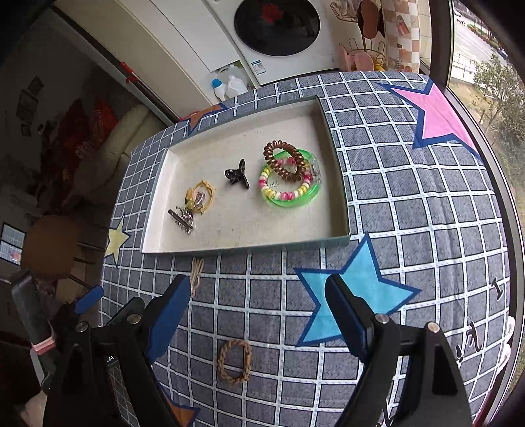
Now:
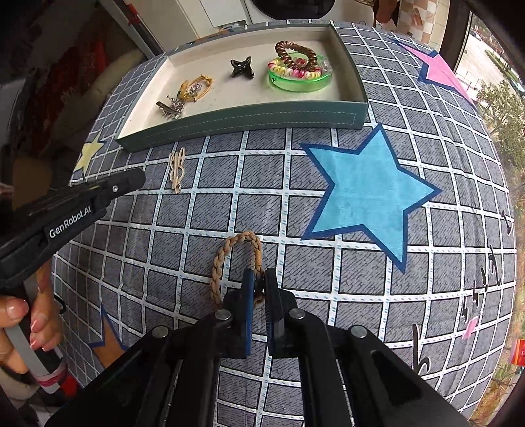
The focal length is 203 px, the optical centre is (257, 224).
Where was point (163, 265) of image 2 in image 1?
[201, 356]
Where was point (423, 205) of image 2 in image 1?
[399, 309]
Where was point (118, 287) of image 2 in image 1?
[167, 366]
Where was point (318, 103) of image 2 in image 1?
[303, 243]
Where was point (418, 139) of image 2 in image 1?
[405, 239]
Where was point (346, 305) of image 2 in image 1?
[328, 386]
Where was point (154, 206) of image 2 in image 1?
[187, 313]
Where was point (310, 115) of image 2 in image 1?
[299, 246]
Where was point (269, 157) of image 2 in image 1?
[269, 282]
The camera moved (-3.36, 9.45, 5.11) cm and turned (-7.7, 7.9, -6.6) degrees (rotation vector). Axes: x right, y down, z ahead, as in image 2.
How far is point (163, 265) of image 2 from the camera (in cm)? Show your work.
Same point in image 1: (201, 356)
Lens distortion: too large to triangulate
Estimated depth ≈ 17.6 cm
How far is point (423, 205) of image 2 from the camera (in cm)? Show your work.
Same point in image 1: (399, 309)
Lens distortion: too large to triangulate
Estimated depth ≈ 13.0 cm
